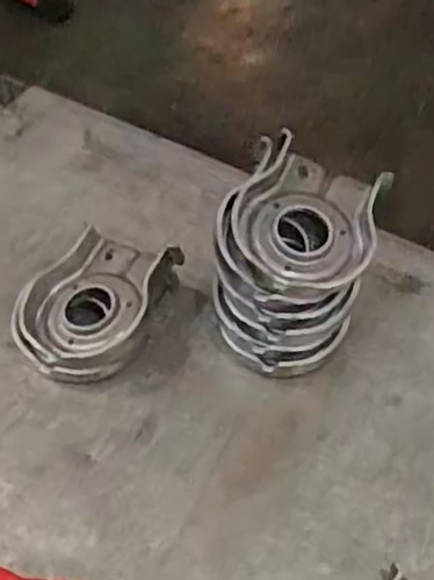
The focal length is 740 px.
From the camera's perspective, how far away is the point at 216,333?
621 mm

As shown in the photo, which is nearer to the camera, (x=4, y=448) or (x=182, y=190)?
(x=4, y=448)

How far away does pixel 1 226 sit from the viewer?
710 mm

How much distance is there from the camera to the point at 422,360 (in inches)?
23.92

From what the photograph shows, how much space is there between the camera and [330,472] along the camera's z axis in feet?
1.773

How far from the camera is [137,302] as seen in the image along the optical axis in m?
0.606

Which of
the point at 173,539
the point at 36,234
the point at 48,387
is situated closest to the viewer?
the point at 173,539

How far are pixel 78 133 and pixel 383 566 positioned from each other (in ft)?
1.646

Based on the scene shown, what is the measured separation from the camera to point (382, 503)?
1.719 ft

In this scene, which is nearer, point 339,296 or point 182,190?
point 339,296

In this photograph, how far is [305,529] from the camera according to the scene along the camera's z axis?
0.513 m

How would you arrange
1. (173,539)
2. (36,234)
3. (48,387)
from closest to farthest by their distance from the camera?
(173,539), (48,387), (36,234)

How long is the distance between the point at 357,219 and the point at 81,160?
30.0cm

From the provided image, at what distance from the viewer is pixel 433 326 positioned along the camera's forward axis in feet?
2.075

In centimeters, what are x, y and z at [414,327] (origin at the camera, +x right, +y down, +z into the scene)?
(17.0, 3.3, 63.0)

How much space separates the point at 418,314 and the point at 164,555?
30.0 centimetres

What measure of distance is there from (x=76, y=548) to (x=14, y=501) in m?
0.059

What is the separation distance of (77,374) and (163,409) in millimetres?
72

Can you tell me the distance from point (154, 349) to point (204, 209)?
15.4 centimetres

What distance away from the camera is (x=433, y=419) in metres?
0.571

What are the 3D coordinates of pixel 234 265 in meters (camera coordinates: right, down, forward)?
(0.013, -0.016, 0.533)

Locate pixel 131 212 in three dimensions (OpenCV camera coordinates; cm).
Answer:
(-7.9, -7.0, 72.1)
